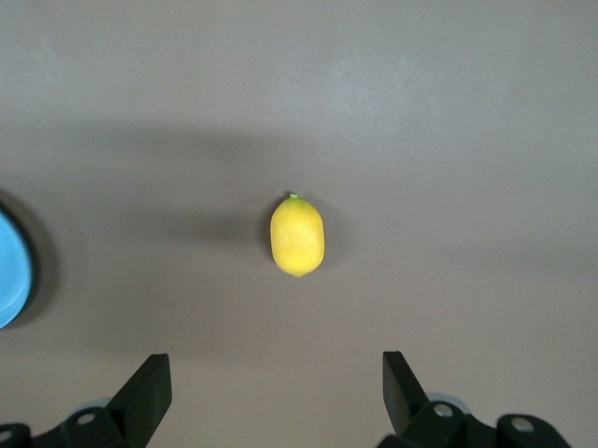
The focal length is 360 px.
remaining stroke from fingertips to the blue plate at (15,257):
27.2 centimeters.
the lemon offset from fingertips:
0.7 centimeters right; 3.6 centimeters up; 22.0 centimeters forward.
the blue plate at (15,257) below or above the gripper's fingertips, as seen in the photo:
Above.
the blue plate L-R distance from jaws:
33.1 centimeters left.
